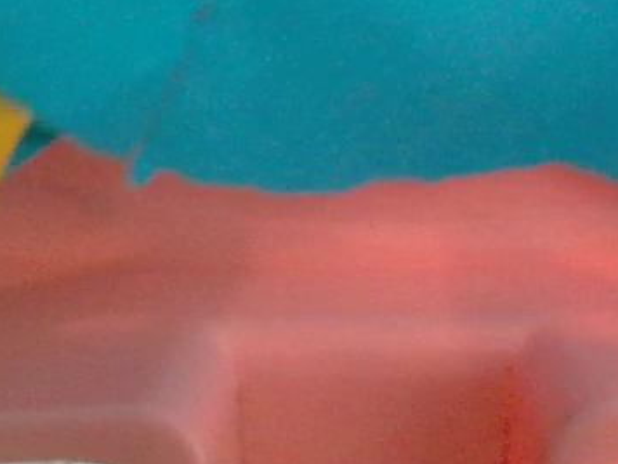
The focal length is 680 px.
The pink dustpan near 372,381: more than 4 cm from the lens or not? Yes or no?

Yes

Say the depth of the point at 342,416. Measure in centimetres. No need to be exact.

5

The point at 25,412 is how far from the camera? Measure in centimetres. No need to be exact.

5

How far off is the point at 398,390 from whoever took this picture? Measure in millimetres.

51

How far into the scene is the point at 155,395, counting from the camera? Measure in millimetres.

47

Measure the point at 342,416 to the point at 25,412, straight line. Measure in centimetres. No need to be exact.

2

